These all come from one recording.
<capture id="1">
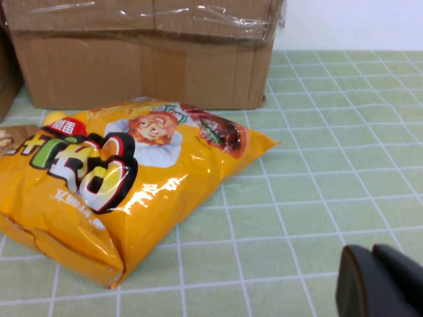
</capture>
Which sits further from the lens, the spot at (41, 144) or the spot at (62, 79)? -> The spot at (62, 79).
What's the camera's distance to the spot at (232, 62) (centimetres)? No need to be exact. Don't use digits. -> Forty-six centimetres.
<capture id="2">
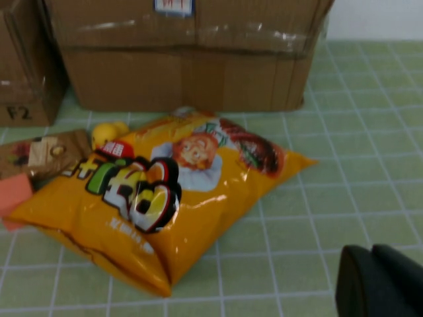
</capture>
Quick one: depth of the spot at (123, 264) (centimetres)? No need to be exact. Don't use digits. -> Thirty-one centimetres.
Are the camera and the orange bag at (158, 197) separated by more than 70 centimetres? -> Nope.
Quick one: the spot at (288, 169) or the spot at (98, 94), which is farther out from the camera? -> The spot at (98, 94).
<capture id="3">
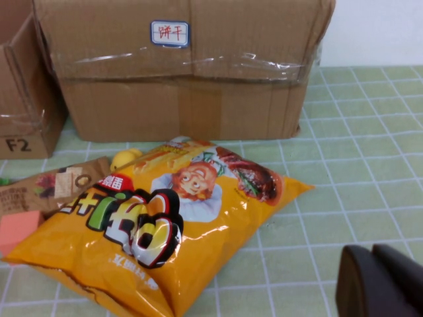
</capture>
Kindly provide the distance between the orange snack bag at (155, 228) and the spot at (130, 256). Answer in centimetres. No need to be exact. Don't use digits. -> Three centimetres.
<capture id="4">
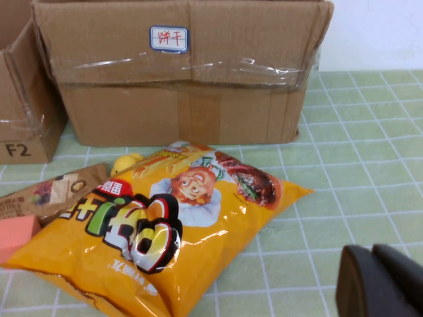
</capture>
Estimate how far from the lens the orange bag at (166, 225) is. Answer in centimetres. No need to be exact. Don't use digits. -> Thirty-four centimetres.
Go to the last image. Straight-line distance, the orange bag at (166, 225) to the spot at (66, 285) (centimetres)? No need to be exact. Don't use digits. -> Nine centimetres.
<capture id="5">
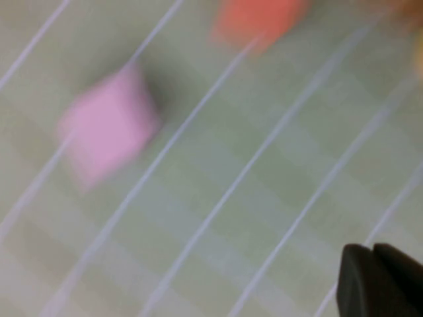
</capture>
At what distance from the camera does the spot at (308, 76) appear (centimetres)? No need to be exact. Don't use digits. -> Twenty-six centimetres.
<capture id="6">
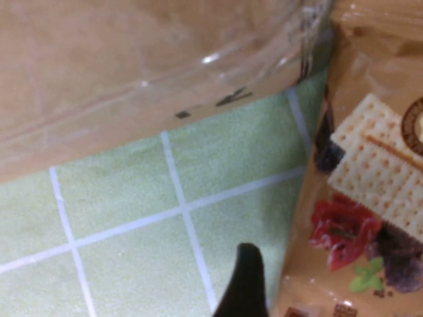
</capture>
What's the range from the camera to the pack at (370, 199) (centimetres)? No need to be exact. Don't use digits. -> Thirteen centimetres.
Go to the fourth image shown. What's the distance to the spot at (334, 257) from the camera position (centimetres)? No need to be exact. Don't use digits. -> Forty centimetres.
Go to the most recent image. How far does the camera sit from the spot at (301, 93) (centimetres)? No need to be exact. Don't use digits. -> Fifteen centimetres.
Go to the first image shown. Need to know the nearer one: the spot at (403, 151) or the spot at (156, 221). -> The spot at (156, 221).
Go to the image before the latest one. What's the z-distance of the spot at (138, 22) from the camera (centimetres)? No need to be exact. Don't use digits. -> Twenty-four centimetres.
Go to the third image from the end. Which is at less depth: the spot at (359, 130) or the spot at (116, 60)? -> The spot at (116, 60).
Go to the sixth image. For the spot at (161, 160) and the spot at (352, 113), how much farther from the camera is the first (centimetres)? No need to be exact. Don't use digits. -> Two centimetres.
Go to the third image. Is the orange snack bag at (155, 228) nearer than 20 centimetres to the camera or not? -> Nope.
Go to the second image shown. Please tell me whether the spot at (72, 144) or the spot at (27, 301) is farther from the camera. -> The spot at (72, 144).
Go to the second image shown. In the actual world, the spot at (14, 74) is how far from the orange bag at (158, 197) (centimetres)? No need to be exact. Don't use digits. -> Twenty-two centimetres.
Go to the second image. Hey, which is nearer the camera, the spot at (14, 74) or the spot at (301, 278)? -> The spot at (301, 278).
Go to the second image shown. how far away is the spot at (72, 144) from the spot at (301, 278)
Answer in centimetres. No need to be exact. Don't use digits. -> Twenty-eight centimetres.
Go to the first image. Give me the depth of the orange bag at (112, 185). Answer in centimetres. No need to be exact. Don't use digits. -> Thirty centimetres.
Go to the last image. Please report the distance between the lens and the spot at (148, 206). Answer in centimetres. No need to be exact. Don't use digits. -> Fifteen centimetres.
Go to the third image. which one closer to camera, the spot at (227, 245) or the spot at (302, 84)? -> The spot at (227, 245).
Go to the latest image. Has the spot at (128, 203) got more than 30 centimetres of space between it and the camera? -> Nope.
